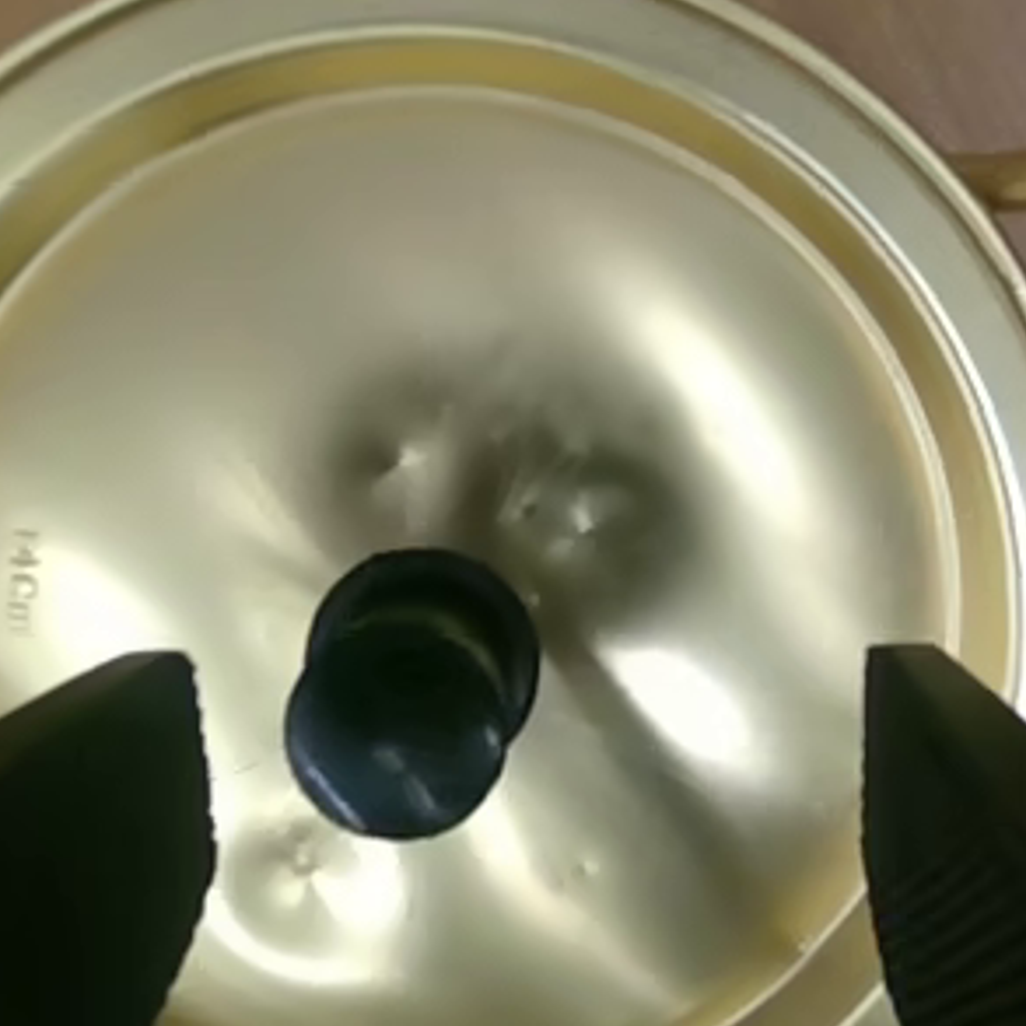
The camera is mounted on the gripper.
> Which would the camera see as farther away: the lid or the knob? Answer in a sentence.
The lid, it's more distant.
> How far would I have to move to get from the knob @ (414,695) to the lid @ (590,320) in a straight line? No need to be exact. Tell me briefly.
About 5 cm.
> Can the hand, opened 6 cm, get around the knob? Answer yes or no.
Yes
